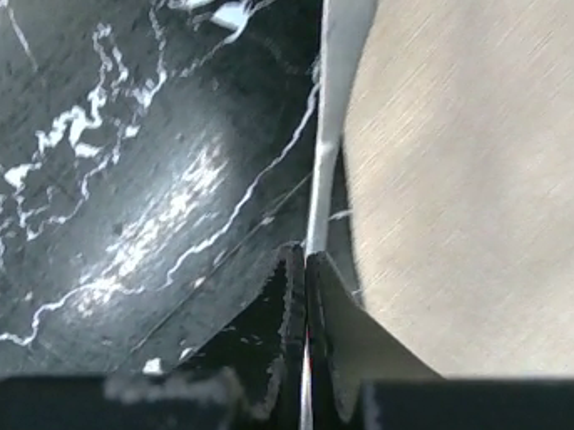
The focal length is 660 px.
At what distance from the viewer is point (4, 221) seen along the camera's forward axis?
20.7 cm

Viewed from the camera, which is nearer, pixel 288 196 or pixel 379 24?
pixel 379 24

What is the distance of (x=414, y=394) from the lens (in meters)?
0.03

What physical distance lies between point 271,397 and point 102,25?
14.7 centimetres

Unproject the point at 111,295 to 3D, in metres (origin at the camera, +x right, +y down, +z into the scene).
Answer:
(-0.056, 0.026, 0.215)

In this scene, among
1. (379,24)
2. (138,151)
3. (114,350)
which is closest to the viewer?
(379,24)

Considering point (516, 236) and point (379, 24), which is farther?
point (516, 236)

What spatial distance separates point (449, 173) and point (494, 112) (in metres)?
0.02

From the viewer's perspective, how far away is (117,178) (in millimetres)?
202

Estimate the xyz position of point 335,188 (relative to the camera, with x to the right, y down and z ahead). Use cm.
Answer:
(1.5, -0.8, 20.2)

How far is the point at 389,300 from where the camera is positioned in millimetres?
207

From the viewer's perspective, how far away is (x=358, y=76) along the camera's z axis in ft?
0.60

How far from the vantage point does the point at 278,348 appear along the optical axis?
0.289ft

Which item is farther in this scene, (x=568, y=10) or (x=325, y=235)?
(x=325, y=235)

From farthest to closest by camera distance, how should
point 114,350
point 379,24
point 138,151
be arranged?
point 114,350
point 138,151
point 379,24

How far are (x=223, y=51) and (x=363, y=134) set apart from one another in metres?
0.05

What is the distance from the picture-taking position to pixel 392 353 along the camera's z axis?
0.09m

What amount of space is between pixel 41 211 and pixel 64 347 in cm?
4.8

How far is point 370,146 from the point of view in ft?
0.62

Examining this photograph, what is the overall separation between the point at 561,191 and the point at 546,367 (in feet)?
0.20

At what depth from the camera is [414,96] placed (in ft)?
0.60

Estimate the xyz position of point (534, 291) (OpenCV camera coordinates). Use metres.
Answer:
(0.080, 0.025, 0.210)

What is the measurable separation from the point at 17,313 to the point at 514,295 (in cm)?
16.1
